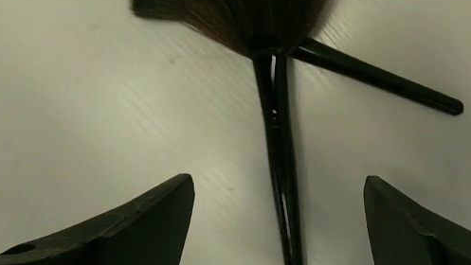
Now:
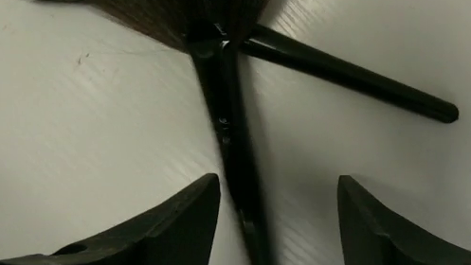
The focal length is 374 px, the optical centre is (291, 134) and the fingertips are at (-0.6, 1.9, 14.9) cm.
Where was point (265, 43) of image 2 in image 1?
[312, 51]
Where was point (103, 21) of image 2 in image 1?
[191, 33]
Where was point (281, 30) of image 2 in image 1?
[325, 41]
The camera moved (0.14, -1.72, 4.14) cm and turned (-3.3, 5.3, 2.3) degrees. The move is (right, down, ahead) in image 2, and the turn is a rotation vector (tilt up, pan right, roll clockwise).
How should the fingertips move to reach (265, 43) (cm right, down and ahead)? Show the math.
Match in image 1: (312, 51)
Lens distortion: small
Without the rotation = (312, 51) rotated by (3.3, -5.3, -2.3) degrees = (274, 28)
Disparity in y = 28 - 43 = -15 px
Pixels from centre = 28 - 134 = -106 px
Depth = (focal length * move down - pixels from centre * move ahead) / disparity = (374 * (-1.72) - (-106) * 4.14) / (-15) = (-643.28 - (-438.84)) / (-15) = -204.44 / (-15) = 13.6 cm
Right of the camera = (x - centre x) * depth / focal length = (265 - 291) * 13.6 / 374 = -0.9 cm
Down from the camera = (y - centre y) * depth / focal length = (43 - 134) * 13.6 / 374 = -3.3 cm
From the fingertips = (right, down, depth) - fingertips = (-0.9, -3.3, 13.6) - (-0.6, 1.9, 14.9) = (-0.3, -5.2, -1.3) cm
Between the fingers? no
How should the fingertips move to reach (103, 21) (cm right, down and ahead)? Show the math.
Match in image 1: (191, 33)
Lens distortion: small
Without the rotation = (191, 33) rotated by (3.3, -5.3, -2.3) degrees = (146, 11)
Disparity in x = 146 - 103 = 43 px
Pixels from centre = 146 - 291 = -145 px
Depth = (focal length * move right - pixels from centre * move ahead) / disparity = (374 * 0.14 - (-145) * 4.14) / 43 = (52.36 - (-600.3)) / 43 = 652.66 / 43 = 15.2 cm
Right of the camera = (x - centre x) * depth / focal length = (103 - 291) * 15.2 / 374 = -7.6 cm
Down from the camera = (y - centre y) * depth / focal length = (21 - 134) * 15.2 / 374 = -4.6 cm
From the fingertips = (right, down, depth) - fingertips = (-7.6, -4.6, 15.2) - (-0.6, 1.9, 14.9) = (-7.0, -6.5, 0.3) cm
Between the fingers? no
